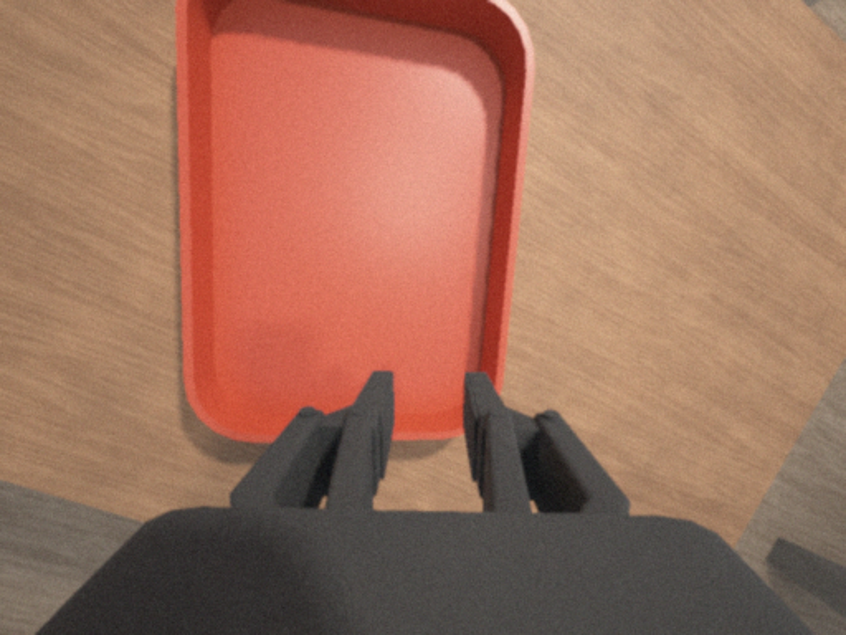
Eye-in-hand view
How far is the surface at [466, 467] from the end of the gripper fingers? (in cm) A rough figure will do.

20

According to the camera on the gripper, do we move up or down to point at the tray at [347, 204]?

up

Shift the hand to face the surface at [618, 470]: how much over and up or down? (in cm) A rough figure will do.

18 right, then 16 down

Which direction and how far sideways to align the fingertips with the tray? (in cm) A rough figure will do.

6 left

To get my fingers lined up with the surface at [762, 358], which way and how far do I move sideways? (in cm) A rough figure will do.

33 right

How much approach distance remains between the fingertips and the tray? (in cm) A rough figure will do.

14

